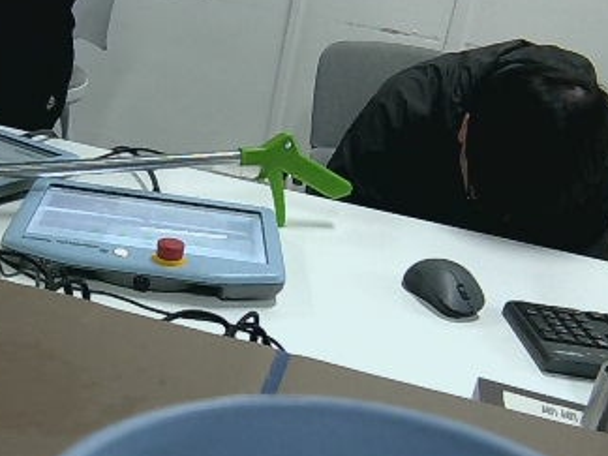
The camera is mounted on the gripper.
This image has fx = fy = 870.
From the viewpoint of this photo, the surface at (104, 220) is 0.985 m away.
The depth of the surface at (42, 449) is 0.459 m.
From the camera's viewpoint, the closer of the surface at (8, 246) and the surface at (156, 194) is the surface at (8, 246).
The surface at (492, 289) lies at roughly 1.091 m from the camera.
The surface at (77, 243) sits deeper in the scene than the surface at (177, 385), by 0.359 m.
